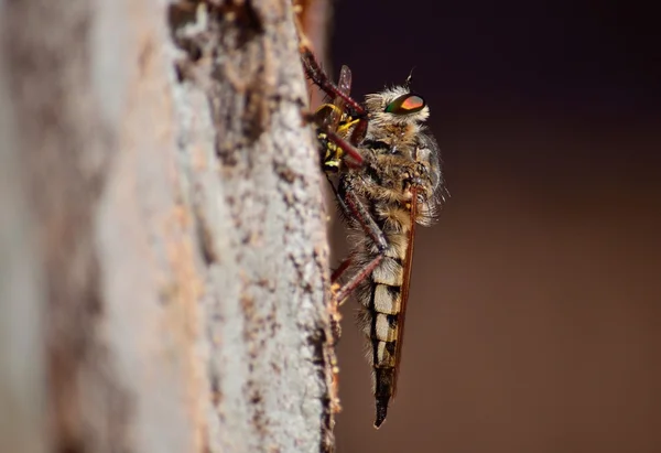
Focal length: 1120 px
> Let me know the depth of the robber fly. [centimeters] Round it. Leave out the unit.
10
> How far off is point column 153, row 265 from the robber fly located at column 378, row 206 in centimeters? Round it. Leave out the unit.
4
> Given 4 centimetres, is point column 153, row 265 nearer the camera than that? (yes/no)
No.
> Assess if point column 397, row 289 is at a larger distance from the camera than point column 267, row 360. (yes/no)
Yes.
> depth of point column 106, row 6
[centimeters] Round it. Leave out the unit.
6
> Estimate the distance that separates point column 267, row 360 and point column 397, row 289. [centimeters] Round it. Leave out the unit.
3
